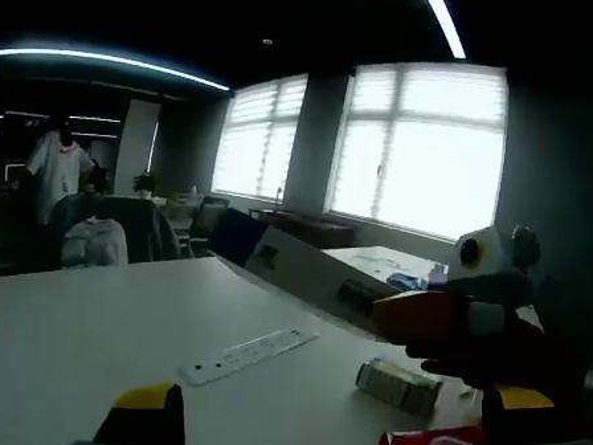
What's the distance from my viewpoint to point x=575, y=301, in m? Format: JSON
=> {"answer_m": 1.337}
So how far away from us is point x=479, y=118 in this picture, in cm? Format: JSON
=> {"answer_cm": 208.0}
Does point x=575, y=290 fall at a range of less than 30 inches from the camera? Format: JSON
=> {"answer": false}
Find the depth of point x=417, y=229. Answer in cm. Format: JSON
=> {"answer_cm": 248.5}
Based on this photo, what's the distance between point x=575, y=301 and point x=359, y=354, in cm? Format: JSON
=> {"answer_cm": 227.4}
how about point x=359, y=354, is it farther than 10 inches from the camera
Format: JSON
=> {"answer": true}
